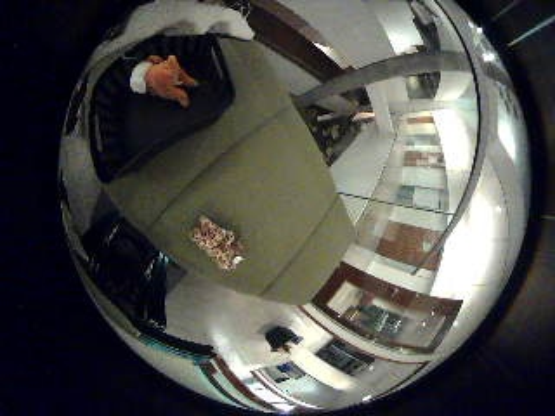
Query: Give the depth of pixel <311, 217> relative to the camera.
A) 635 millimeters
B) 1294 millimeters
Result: A
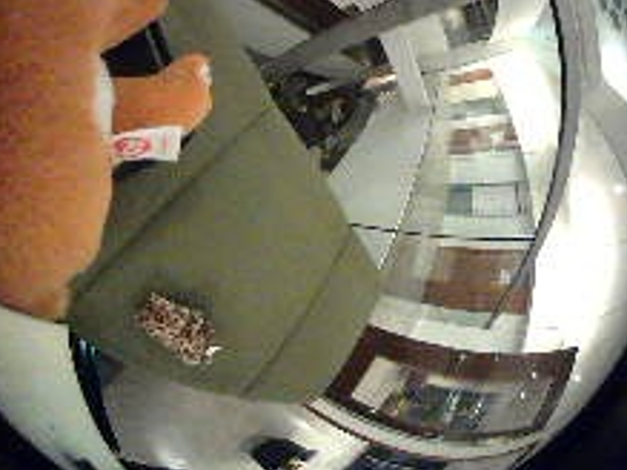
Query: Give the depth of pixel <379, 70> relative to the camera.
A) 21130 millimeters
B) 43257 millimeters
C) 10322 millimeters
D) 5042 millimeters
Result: D
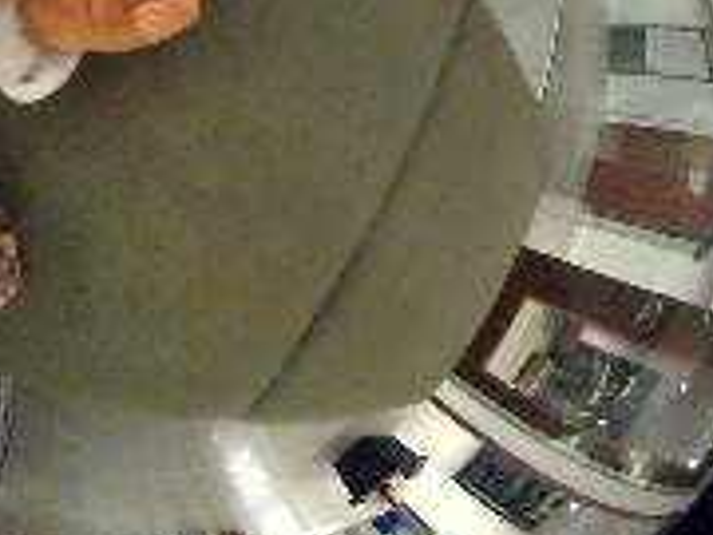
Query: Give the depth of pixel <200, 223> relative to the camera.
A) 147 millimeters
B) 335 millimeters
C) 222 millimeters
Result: C
